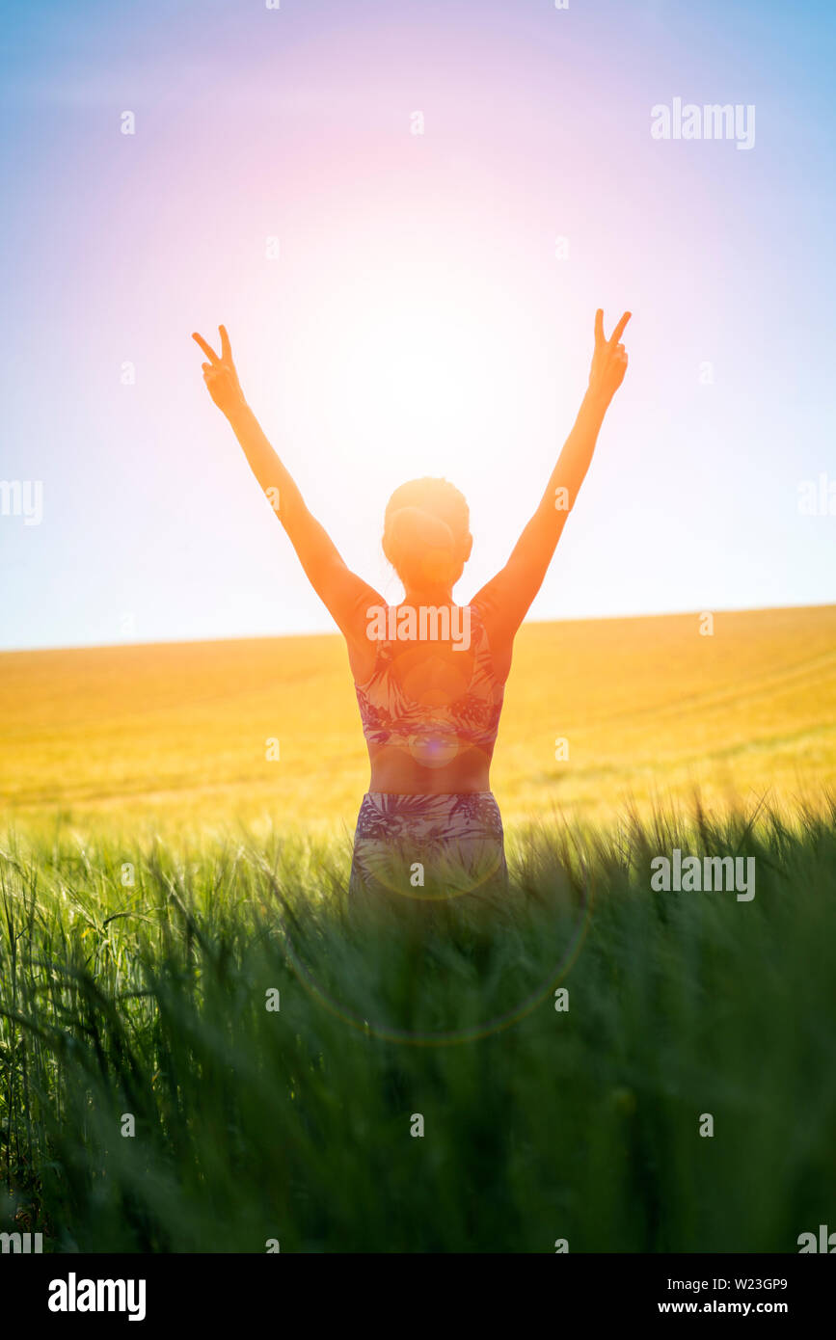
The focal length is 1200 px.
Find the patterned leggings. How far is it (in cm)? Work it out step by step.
Pixel: (427, 849)
Edges: (354, 854), (504, 845)
Size in the image = √((504 − 354)² + (854 − 845)²) = 150 px
True size ≈ 28.9 cm
Depth = focal length × true size ÷ size in the image = 1200 × 28.9 ÷ 150 = 231.2 cm
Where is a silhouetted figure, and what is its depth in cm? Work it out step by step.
Pixel: (426, 653)
Edges: (426, 480), (426, 902)
Size in the image = 902 − 480 = 422 px
True size ≈ 102.8 cm
Depth = focal length × true size ÷ size in the image = 1200 × 102.8 ÷ 422 = 292.3 cm
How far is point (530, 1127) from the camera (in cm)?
142.5
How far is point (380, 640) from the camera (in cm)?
288.0
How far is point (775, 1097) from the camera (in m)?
1.356
